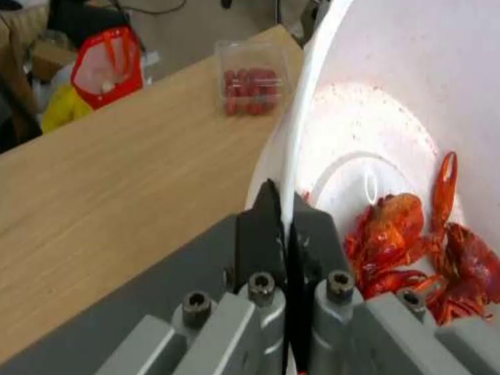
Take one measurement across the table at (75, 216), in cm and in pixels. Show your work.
True size ≈ 25.0 cm
Endpoints: (28, 143), (119, 284)
Apparent size = √((119 − 28)² + (284 − 143)²) = 168 px
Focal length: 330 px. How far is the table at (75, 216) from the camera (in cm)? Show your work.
Depth = focal length × true size ÷ apparent size = 330 × 25.0 ÷ 168 = 49.1 cm
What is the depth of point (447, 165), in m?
0.24
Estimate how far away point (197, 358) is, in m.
0.07
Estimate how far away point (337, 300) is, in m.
0.10
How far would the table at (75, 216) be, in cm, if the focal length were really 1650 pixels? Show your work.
Depth = focal length × true size ÷ apparent size = 1650 × 25.0 ÷ 168 = 245.5 cm
